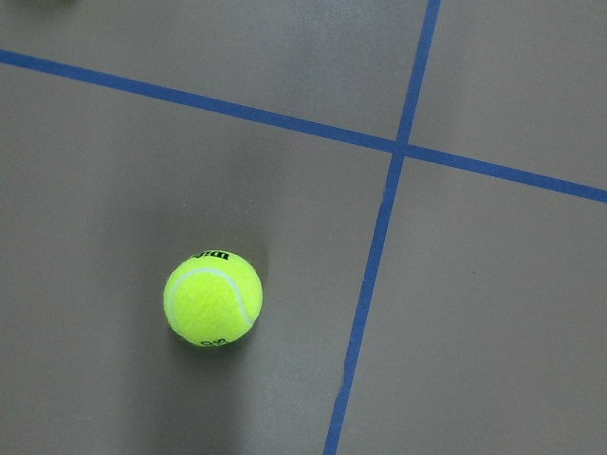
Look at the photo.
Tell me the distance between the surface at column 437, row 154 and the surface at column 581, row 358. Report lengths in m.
0.207m

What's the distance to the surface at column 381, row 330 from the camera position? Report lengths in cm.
35.6cm

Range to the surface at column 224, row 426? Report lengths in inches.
13.9in

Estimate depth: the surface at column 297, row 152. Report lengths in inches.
13.9in

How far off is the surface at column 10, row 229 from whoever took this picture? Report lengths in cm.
34.7cm

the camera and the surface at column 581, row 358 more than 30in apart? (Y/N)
N

